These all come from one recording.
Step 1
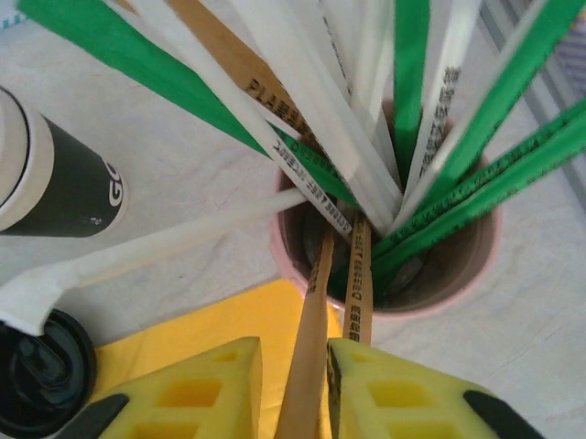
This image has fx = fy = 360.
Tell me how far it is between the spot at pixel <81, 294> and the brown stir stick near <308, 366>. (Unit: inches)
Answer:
10.3
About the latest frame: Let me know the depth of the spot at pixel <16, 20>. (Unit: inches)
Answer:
13.8
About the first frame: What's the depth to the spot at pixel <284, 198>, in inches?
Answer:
5.6
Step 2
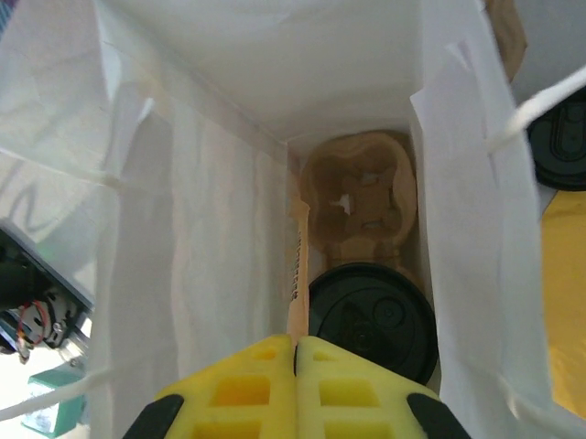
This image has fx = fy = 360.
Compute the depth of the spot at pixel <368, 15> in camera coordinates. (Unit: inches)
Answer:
5.6
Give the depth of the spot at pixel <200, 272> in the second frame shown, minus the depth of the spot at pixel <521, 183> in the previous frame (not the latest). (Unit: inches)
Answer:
2.1
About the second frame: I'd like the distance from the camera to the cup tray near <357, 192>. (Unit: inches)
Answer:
13.7
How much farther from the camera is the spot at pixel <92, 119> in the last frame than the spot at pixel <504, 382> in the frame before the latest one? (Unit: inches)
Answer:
9.2
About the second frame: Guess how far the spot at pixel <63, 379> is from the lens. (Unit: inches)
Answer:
17.0
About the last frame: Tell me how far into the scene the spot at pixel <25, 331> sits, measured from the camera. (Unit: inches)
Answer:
18.5
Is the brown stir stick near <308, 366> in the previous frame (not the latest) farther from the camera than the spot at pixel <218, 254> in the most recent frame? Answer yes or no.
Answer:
no
